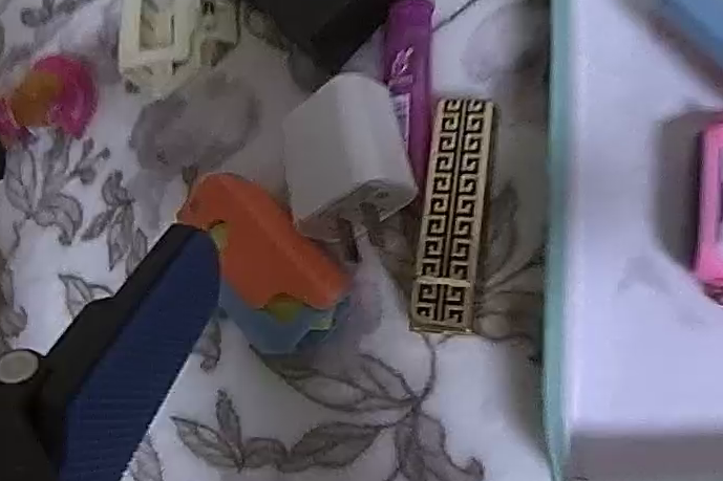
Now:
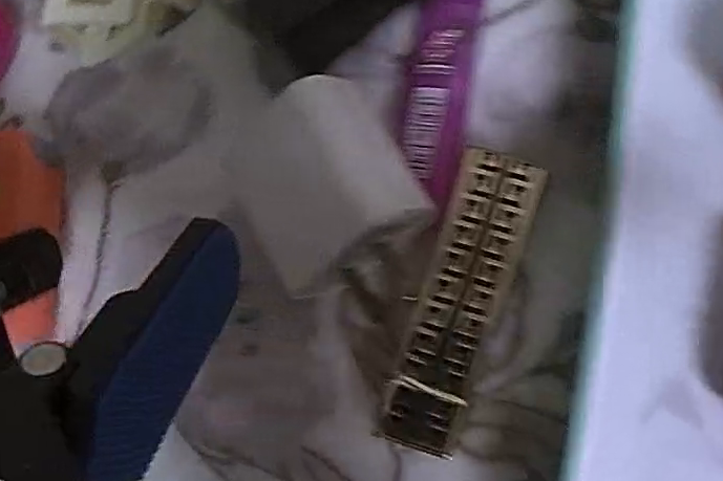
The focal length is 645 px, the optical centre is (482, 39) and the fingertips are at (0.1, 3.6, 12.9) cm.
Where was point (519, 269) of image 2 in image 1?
[507, 186]
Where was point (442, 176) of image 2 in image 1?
[434, 126]
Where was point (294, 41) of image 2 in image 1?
[319, 48]
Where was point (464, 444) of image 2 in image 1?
[481, 329]
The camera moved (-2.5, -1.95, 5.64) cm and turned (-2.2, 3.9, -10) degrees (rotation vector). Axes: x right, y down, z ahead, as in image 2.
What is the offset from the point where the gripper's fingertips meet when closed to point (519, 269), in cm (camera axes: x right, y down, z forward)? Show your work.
In image 1: (507, 186)
Lens distortion: too large to triangulate
Estimated depth: about 16.7 cm
Right of the camera: about 1.0 cm
Down from the camera: about 6.3 cm
Offset = (right, down, depth) - fingertips = (1.0, 6.3, 16.7) - (0.1, 3.6, 12.9) = (0.9, 2.7, 3.8) cm
Between the fingers? no
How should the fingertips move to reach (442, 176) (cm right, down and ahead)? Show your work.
In image 1: (434, 126)
Lens distortion: small
Corrected for the turn = (434, 126) rotated by (2.2, -3.9, 10) degrees = (378, 88)
Shift in y = 88 - 176 = -88 px
Pixels from centre = 88 - 39 = 49 px
Depth = (focal length * move down - pixels from centre * move ahead) / shift = (645 * (-1.95) - 49 * 5.64) / (-88) = (-1257.75 - 276.36) / (-88) = -1534.11 / (-88) = 17.4 cm
Right of the camera = (x - centre x) * depth / focal length = (442 - 482) * 17.4 / 645 = -1.1 cm
Down from the camera = (y - centre y) * depth / focal length = (176 - 39) * 17.4 / 645 = 3.7 cm
Offset = (right, down, depth) - fingertips = (-1.1, 3.7, 17.4) - (0.1, 3.6, 12.9) = (-1.2, 0.1, 4.5) cm
Between the fingers? no
